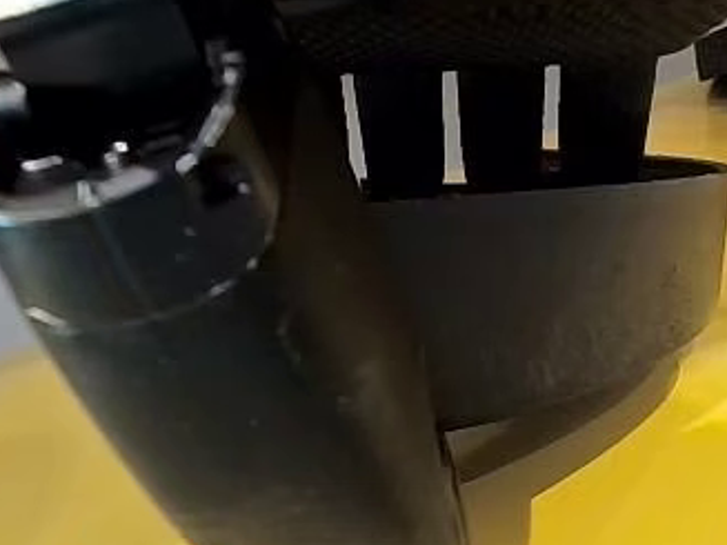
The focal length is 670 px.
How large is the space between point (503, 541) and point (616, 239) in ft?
0.154

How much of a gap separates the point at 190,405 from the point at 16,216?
0.019 metres

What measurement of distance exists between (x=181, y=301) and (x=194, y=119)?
0.015 m

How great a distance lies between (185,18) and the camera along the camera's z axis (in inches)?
2.22

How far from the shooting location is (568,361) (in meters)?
0.092

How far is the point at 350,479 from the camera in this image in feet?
0.212

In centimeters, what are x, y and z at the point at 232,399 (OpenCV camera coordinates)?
(-1.1, 1.1, 5.8)

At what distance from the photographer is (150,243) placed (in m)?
0.052

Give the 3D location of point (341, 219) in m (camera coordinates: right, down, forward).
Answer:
(-0.002, -0.005, 0.062)

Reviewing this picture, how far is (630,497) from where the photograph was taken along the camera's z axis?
0.301 ft

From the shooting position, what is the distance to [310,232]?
58 millimetres

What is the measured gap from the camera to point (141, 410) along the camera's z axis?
0.059 m

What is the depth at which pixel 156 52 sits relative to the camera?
2.24 inches

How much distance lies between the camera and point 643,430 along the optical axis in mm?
103

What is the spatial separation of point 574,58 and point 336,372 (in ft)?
0.137

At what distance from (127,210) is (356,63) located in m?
0.029

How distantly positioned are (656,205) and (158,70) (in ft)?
0.226

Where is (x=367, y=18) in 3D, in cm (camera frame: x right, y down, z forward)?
(0.1, -2.3, 6.1)
